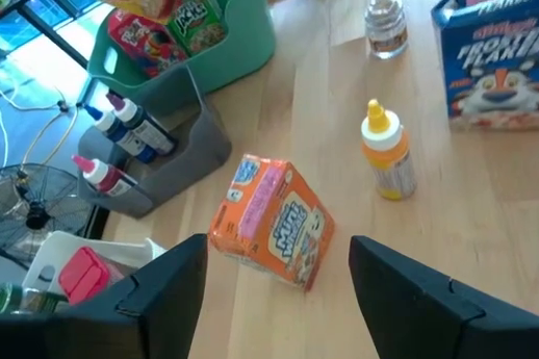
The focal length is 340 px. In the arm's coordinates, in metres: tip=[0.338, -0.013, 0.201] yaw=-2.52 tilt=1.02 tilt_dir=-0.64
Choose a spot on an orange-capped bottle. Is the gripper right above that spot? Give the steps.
Orange-capped bottle: pixel (388, 151)
Going straight down, the gripper lands at: (378, 347)
Error right in the image ~ 0.046 m
Error up in the image ~ 0.118 m
Image right, in the arm's axes = (cos(yaw), sin(yaw)) = (cos(-2.52), sin(-2.52)) = (-0.813, -0.582)
Image up, in the arm's axes = (-sin(yaw), cos(yaw)) = (0.582, -0.813)
Move = error right * image right + error up * image up = 0.046 * (-0.813, -0.582) + 0.118 * (0.582, -0.813) = (0.031, -0.123) m
New position = tip + move = (0.338, -0.013) + (0.031, -0.123) = (0.369, -0.136) m
Distance to move = sqrt(0.031**2 + (-0.123)**2) = 0.127 m
Lined up (within 0.02 m)? 0.127 >= 0.02, so no
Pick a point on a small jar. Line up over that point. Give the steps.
Small jar: pixel (386, 25)
Going straight down, the gripper lands at: (378, 347)
Error right in the image ~ 0.083 m
Error up in the image ~ 0.303 m
Image right, in the arm's axes = (cos(yaw), sin(yaw)) = (cos(-2.52), sin(-2.52)) = (-0.813, -0.582)
Image up, in the arm's axes = (-sin(yaw), cos(yaw)) = (0.582, -0.813)
Move = error right * image right + error up * image up = 0.083 * (-0.813, -0.582) + 0.303 * (0.582, -0.813) = (0.109, -0.295) m
New position = tip + move = (0.338, -0.013) + (0.109, -0.295) = (0.447, -0.308) m
Distance to move = sqrt(0.109**2 + (-0.295)**2) = 0.314 m
Lined up to begin with (within 0.02 m)? 0.314 >= 0.02, so no
